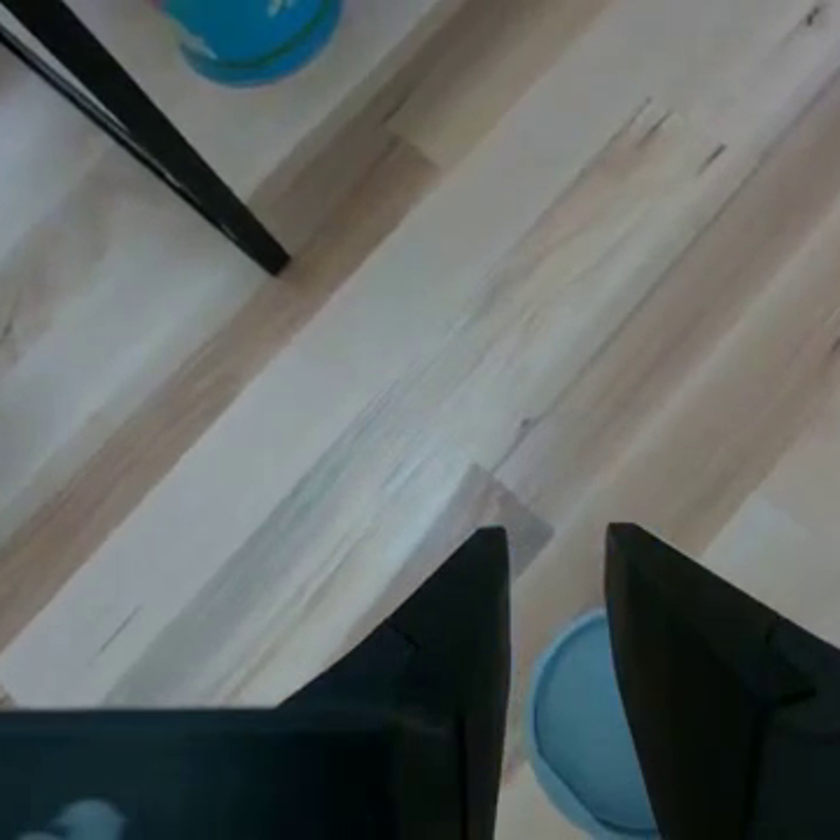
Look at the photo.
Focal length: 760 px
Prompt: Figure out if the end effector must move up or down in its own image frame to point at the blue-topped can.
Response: Up, toward the blue-topped can.

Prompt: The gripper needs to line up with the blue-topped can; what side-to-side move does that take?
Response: About 9.3 cm left.

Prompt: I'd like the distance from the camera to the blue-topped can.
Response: 26.4 cm, roughly.

